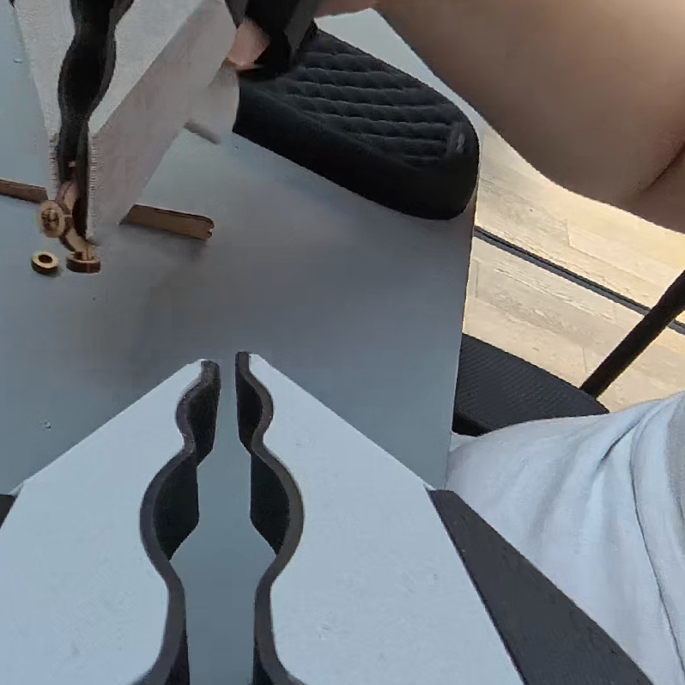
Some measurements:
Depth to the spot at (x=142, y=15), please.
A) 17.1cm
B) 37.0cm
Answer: A) 17.1cm
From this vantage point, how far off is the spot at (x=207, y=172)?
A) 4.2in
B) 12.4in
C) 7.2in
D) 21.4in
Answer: B) 12.4in
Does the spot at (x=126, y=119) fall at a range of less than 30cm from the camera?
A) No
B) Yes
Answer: B) Yes
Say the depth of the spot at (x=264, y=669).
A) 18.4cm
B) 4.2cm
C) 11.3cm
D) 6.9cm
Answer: D) 6.9cm
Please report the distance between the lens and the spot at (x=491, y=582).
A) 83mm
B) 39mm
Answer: A) 83mm
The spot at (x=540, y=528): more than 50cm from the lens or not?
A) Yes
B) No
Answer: B) No
